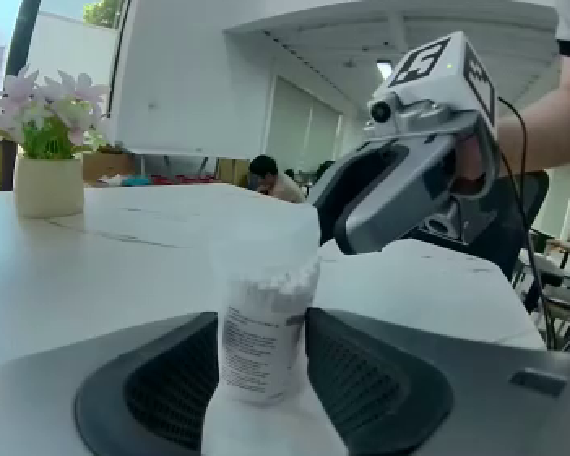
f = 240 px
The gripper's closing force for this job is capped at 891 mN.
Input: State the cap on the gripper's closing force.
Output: The closing force is capped at 891 mN.
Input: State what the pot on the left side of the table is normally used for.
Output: Holding flowers or plants
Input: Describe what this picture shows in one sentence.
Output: A gripper holds a translucent container with a printed label and white contents over a white table, while a second, hand-held gripper reaches in from the right.
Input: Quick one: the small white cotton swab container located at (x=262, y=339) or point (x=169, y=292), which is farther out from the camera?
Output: point (x=169, y=292)
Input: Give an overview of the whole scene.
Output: The view is of a bright indoor room with a white marble-patterned table. Two grey and black grippers are near a translucent labelled container, and a pot of pale flowers stands on the left. A dark-haired person is visible in the background, and someone's arm is at the right.
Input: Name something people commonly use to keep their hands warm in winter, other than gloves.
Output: Mittens
